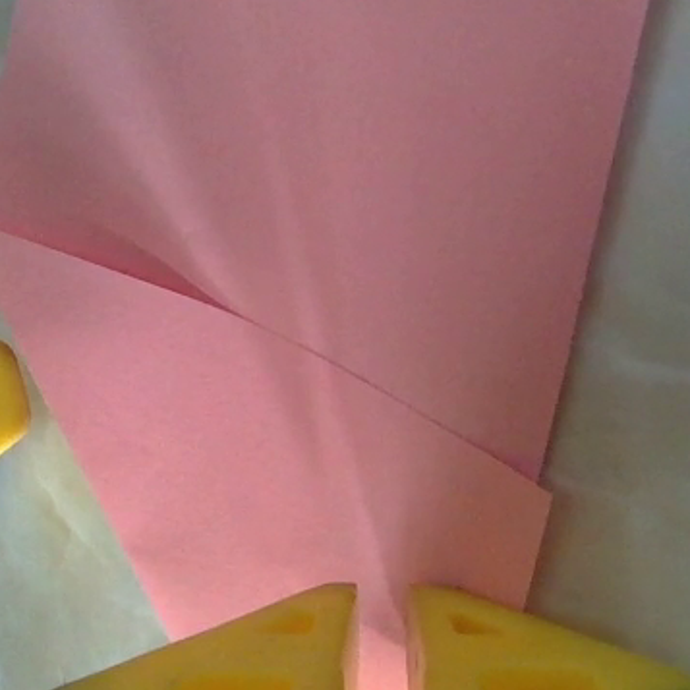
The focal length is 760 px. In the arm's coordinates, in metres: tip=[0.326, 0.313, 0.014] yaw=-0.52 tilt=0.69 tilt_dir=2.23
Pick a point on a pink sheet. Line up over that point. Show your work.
Pink sheet: at (281, 200)
Spot straight below the gripper: (398, 614)
Offset right in the image ≈ -0.018 m
Offset up in the image ≈ 0.051 m
Image right, in the arm's axes = (cos(yaw), sin(yaw)) = (cos(-0.52), sin(-0.52)) = (0.868, -0.497)
Image up, in the arm's axes = (-sin(yaw), cos(yaw)) = (0.497, 0.868)
Move = offset right · image right + offset up · image up = -0.018 · (0.868, -0.497) + 0.051 · (0.497, 0.868) = (0.010, 0.053) m
New position = tip + move = (0.326, 0.313) + (0.010, 0.053) = (0.336, 0.366) m
Distance to move = √(0.010² + 0.053²) = 0.054 m
Lined up before the move (within 0.02 m)? 0.054 ≥ 0.02, so no
